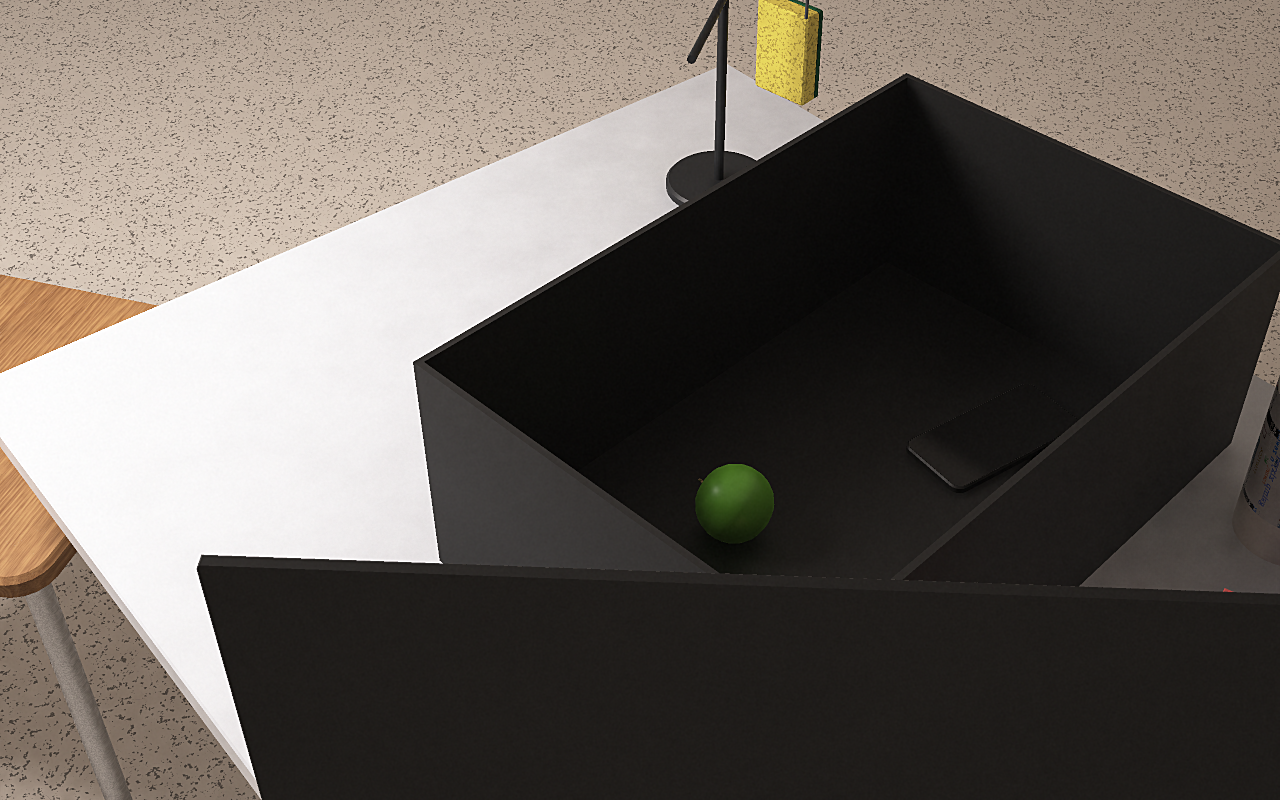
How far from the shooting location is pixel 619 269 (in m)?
1.333

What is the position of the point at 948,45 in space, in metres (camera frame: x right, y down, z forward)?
(0.628, -0.722, 3.259)

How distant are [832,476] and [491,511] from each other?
0.342 meters

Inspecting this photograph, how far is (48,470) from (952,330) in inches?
33.93

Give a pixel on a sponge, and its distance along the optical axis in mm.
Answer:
(789,49), 1702 mm

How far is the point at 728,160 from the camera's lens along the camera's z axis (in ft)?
5.867

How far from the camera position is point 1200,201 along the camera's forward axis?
283.5cm

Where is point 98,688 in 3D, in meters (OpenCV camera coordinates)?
(-0.691, 0.368, 2.043)

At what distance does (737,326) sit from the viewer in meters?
1.511

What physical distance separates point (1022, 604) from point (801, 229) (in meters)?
0.890

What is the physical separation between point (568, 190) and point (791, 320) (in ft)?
1.103

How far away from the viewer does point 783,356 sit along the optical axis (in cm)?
154.9

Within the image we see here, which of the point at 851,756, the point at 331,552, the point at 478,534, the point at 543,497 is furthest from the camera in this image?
the point at 331,552

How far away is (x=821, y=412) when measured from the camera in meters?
1.488

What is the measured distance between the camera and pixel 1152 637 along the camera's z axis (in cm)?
66.4

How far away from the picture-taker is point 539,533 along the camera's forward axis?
1.195 m

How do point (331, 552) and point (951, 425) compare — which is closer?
point (331, 552)

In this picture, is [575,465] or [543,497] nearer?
[543,497]
